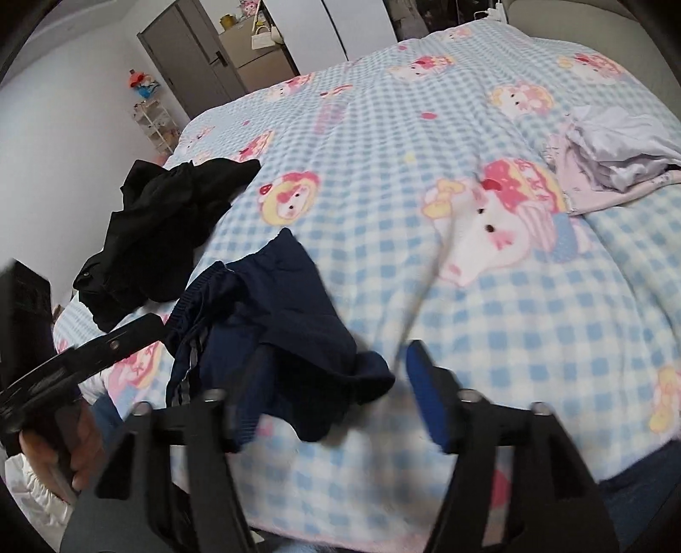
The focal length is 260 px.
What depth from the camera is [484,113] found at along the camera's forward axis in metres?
0.369

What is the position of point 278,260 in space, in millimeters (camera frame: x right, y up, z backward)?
(-68, 19, -289)

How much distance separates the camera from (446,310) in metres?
0.204

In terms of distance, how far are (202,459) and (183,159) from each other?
1.223 metres

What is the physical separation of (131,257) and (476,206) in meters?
0.501

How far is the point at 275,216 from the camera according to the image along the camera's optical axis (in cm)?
36.2

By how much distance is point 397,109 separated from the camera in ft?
1.547

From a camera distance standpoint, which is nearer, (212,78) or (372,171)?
(372,171)

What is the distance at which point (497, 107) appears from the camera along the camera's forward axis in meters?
0.359

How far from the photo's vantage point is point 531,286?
183mm

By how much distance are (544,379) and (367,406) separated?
5.30 inches

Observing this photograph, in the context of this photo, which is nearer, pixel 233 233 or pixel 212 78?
pixel 233 233

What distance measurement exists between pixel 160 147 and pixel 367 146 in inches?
111.24

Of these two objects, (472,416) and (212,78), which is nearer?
(472,416)

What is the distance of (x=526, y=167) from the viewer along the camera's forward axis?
277 millimetres

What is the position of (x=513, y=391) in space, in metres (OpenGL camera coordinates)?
(0.121, -0.079, -0.139)

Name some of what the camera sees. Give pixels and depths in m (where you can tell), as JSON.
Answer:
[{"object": "door", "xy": [191, 55]}, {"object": "navy blue garment", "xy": [272, 323]}, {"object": "black garment", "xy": [166, 229], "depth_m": 0.367}, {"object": "folded pale lilac garment", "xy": [617, 149]}, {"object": "blue checked blanket", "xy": [425, 178], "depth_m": 0.316}]

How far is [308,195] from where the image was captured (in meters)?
0.370
